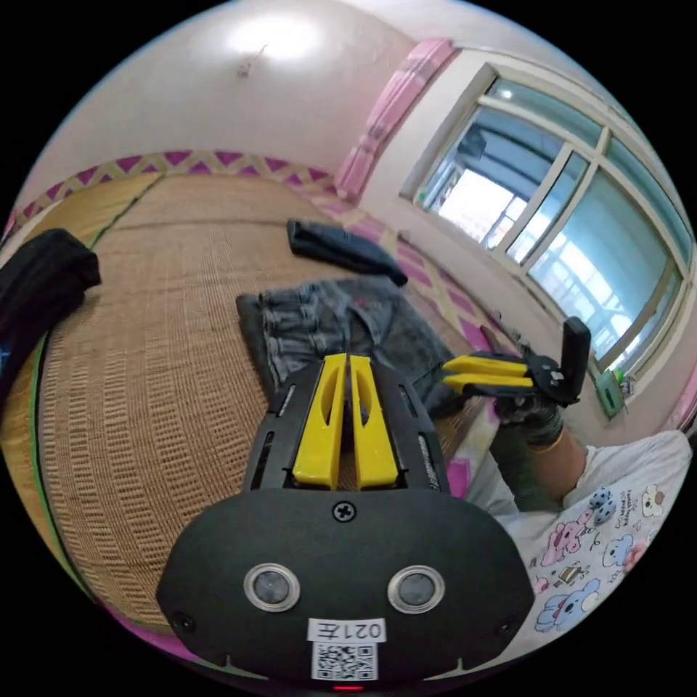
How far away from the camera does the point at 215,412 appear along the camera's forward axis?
0.629 ft

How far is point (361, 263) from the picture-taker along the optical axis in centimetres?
54.1

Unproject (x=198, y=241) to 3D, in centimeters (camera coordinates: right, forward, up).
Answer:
(-35.9, 35.4, 26.5)

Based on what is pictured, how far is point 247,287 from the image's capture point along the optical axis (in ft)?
1.08

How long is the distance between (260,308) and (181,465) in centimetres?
20.6

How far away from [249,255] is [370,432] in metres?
0.47

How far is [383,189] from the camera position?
1.23 m

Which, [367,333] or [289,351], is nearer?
[289,351]

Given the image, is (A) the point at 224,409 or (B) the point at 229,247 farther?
(B) the point at 229,247

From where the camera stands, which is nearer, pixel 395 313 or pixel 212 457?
pixel 212 457

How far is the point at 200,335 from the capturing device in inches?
9.28

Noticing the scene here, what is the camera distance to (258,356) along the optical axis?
230 millimetres

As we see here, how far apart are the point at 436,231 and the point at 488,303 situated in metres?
0.57

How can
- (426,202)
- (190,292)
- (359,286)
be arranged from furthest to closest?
(426,202) → (359,286) → (190,292)

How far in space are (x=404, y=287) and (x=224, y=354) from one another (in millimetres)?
538

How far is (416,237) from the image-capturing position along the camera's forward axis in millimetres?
1213

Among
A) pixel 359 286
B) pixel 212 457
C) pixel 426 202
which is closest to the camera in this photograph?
pixel 212 457

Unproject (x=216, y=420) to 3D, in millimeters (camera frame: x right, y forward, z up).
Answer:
(-147, 187, -71)

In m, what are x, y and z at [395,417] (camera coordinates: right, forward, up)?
(0.018, 0.082, -0.026)

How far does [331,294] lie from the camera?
313 mm

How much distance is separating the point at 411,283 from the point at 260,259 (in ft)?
1.74

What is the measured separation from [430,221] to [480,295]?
579 millimetres

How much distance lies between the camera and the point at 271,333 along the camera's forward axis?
22.6 cm
